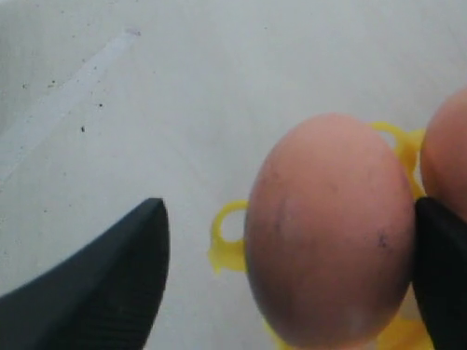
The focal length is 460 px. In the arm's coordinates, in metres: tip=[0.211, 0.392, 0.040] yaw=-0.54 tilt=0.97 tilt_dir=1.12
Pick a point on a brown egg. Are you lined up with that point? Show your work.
Brown egg: at (329, 234)
Going straight down, the gripper lands at: (293, 230)
Offset right in the picture ~ 0.011 m
Offset up in the picture ~ -0.010 m
Picture right, in the arm's axes = (cos(yaw), sin(yaw)) = (cos(-0.54), sin(-0.54)) = (0.858, -0.514)
Picture up, in the arm's axes = (-sin(yaw), cos(yaw)) = (0.514, 0.858)
Move = offset right * picture right + offset up * picture up = 0.011 * (0.858, -0.514) + (-0.010) * (0.514, 0.858) = (0.004, -0.014) m
Target = tip + move = (0.211, 0.392) + (0.004, -0.014) = (0.215, 0.378) m
Length of the move = sqrt(0.004**2 + (-0.014)**2) = 0.015 m
Lined up (within 0.02 m)? 0.015 < 0.02, so yes
